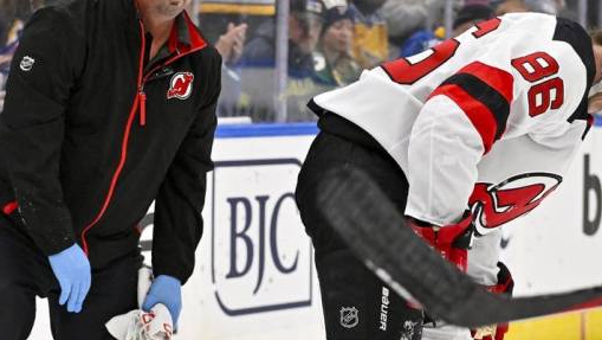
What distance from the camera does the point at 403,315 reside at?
567cm

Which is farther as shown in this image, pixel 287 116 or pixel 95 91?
pixel 287 116

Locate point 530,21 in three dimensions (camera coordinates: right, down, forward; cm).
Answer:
(45, -29, 576)

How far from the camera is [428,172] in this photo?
5.40m

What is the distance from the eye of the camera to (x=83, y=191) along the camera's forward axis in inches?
220

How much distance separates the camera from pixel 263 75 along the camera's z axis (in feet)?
32.7

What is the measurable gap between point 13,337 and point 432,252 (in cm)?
159

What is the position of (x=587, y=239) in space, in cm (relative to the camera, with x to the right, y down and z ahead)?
(118, 29, 1203)

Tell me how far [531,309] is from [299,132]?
587cm

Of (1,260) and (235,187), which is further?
(235,187)

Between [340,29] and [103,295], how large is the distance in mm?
4967

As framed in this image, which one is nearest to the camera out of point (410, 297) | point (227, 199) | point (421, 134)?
point (410, 297)

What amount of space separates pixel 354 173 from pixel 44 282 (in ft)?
5.41

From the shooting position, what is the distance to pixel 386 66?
598 cm

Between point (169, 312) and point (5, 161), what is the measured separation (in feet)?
2.08

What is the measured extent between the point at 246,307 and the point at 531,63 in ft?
12.8

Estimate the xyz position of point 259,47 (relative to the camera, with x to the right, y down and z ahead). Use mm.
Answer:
(-142, -417, 9943)

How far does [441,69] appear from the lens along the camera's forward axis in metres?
5.76

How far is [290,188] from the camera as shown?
959 cm

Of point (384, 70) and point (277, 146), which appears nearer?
point (384, 70)

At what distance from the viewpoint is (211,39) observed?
9.56 metres

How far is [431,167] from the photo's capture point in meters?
5.38

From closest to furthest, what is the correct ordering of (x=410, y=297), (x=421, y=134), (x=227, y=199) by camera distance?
(x=410, y=297), (x=421, y=134), (x=227, y=199)
